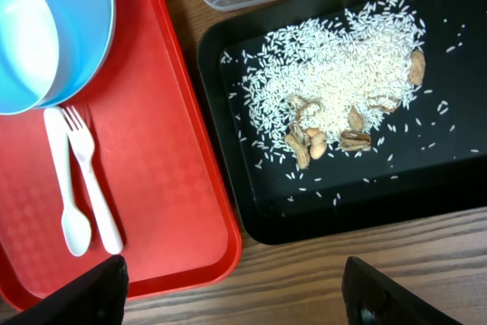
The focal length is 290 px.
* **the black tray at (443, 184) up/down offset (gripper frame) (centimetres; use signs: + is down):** 5.3
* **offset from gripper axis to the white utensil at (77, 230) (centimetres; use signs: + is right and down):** (-16.9, 12.5)
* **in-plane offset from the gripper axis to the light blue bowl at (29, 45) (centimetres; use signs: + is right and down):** (-20.2, -5.7)
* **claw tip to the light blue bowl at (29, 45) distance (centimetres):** 31.3
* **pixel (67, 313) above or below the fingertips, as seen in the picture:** below
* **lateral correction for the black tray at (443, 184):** right
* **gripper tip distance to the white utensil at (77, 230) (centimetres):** 27.7
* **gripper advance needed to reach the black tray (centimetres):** 15.5
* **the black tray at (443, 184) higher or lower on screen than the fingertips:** higher
